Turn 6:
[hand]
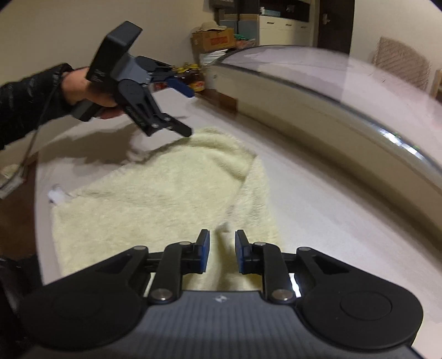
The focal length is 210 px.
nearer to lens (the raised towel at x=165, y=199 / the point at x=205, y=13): the raised towel at x=165, y=199
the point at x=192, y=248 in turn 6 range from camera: 0.101 m
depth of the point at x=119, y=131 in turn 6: 0.361 m
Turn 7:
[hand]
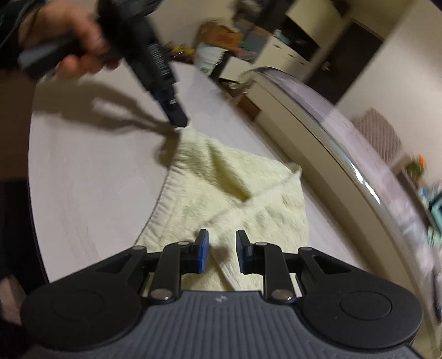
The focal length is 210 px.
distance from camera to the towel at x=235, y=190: 0.216 m
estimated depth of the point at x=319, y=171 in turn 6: 0.268 m
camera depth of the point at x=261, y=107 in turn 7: 0.391 m
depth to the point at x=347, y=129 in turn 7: 0.505 m
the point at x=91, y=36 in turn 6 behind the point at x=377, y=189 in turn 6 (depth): 0.923 m
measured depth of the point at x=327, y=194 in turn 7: 0.345 m
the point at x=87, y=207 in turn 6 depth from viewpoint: 0.229 m
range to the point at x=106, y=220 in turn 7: 0.141 m
